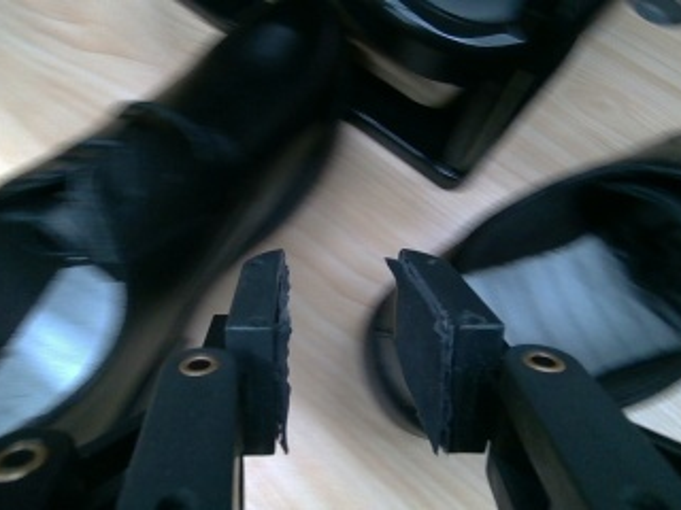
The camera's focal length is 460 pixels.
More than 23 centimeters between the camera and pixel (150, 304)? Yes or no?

no

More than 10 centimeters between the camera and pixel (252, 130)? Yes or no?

yes

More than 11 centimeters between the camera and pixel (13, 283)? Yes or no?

yes

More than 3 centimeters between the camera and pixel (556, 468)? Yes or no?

yes

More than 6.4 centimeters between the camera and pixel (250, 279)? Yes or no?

yes

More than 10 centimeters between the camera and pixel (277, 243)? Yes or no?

yes

